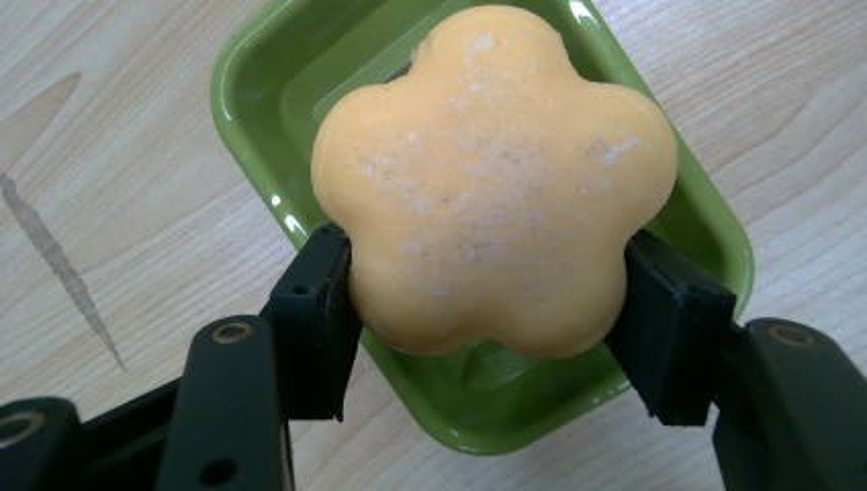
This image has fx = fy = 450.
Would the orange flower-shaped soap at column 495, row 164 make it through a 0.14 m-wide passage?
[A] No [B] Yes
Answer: B
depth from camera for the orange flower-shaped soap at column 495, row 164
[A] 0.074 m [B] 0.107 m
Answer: A
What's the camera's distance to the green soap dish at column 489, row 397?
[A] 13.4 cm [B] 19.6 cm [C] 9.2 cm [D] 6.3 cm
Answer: A
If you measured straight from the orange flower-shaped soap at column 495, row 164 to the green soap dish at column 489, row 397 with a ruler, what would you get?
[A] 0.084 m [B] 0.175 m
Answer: A
